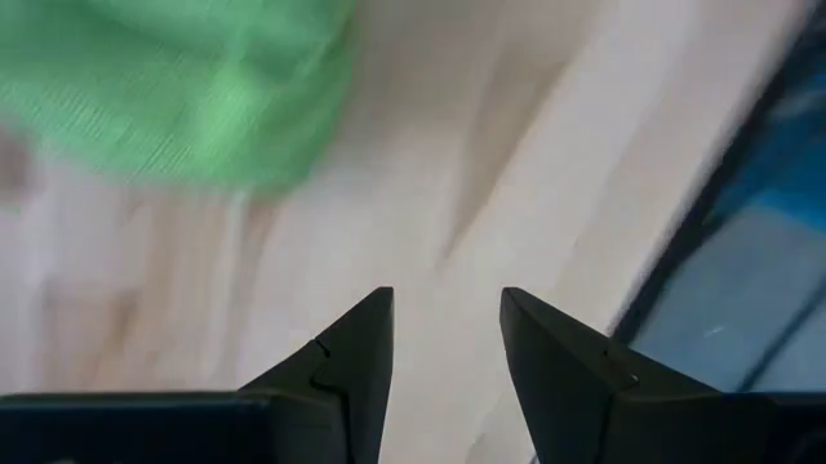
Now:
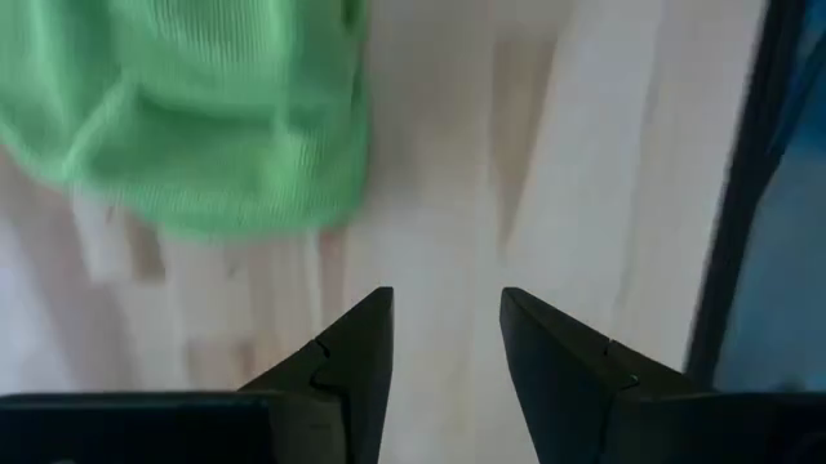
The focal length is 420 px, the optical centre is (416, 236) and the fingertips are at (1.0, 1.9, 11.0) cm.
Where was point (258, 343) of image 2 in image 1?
[145, 299]
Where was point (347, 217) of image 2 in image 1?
[285, 188]
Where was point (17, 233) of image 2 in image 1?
out of view
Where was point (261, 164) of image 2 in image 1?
[194, 100]
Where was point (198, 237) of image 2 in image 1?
[90, 165]
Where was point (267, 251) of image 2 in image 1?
[180, 202]
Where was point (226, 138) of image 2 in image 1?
[156, 59]
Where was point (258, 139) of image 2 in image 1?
[197, 69]
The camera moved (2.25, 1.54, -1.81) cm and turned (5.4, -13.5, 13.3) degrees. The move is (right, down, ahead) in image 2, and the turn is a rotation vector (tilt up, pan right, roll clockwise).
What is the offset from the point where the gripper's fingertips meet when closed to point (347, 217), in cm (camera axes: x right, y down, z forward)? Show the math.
Match in image 1: (285, 188)
Lens distortion: small
With the camera's turn undone = (285, 188) rotated by (-5.4, 13.5, -13.3) degrees = (385, 248)
Disparity in x = 385 - 347 = 38 px
Pixels from centre = 385 - 416 = -31 px
Depth = (focal length * move right - pixels from centre * move ahead) / disparity = (420 * 2.25 - (-31) * (-1.81)) / 38 = (945 - 56.11) / 38 = 888.89 / 38 = 23.4 cm
Right of the camera = (x - centre x) * depth / focal length = (347 - 416) * 23.4 / 420 = -3.8 cm
Down from the camera = (y - centre y) * depth / focal length = (217 - 236) * 23.4 / 420 = -1.1 cm
From the fingertips = (right, down, depth) - fingertips = (-3.8, -1.1, 23.4) - (1.0, 1.9, 11.0) = (-4.8, -3.0, 12.4) cm
Between the fingers? no
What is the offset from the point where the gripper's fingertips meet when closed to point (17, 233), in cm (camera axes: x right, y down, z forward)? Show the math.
Match in image 1: out of view, so can't triangulate
Estimated depth ≈ 23.6 cm
Right of the camera ≈ -22.8 cm
Down from the camera ≈ -0.1 cm
From the fingertips = (right, down, depth) - fingertips = (-22.8, -0.1, 23.6) - (1.0, 1.9, 11.0) = (-23.8, -2.0, 12.6) cm
Between the fingers? no
